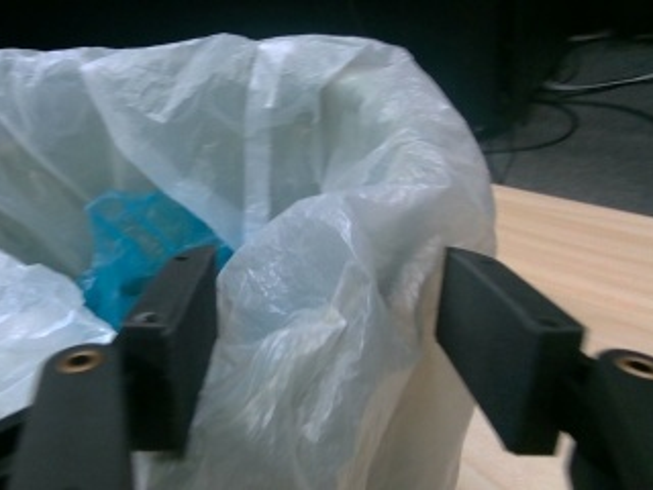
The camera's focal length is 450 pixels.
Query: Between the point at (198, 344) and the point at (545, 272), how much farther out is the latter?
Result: The point at (545, 272) is 10.1 inches farther back.
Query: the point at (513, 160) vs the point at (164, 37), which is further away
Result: That would be the point at (513, 160).
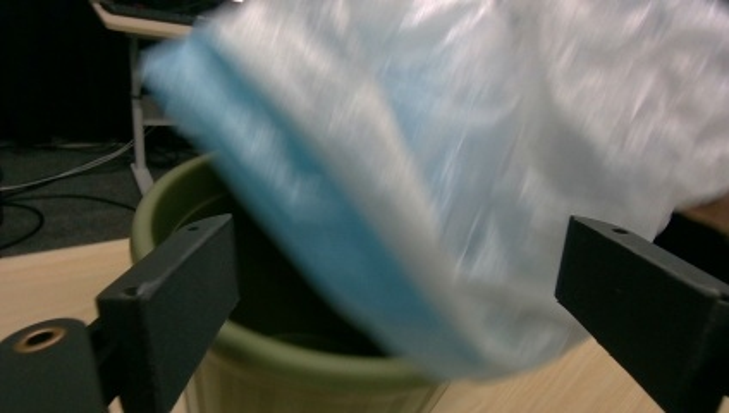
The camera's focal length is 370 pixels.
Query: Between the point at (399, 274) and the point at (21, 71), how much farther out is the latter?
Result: The point at (21, 71) is 60.9 inches farther back.
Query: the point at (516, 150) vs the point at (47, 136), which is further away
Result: That would be the point at (47, 136).
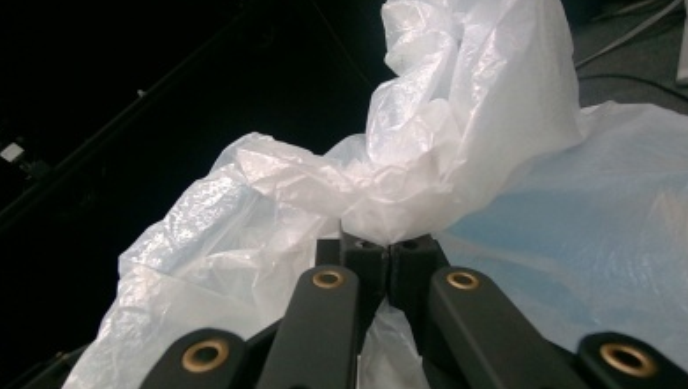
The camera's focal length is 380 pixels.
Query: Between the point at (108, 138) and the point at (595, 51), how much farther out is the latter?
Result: The point at (595, 51) is 30.1 inches farther back.
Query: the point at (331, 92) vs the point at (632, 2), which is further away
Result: That would be the point at (632, 2).
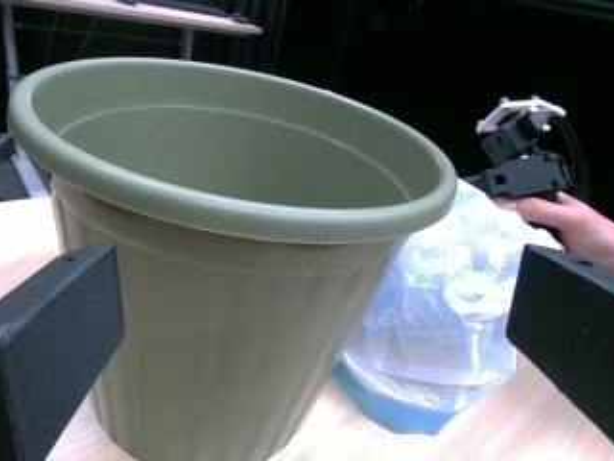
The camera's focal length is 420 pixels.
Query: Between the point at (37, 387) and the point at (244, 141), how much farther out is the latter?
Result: The point at (244, 141) is 10.0 inches farther back.
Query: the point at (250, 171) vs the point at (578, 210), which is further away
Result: That would be the point at (578, 210).
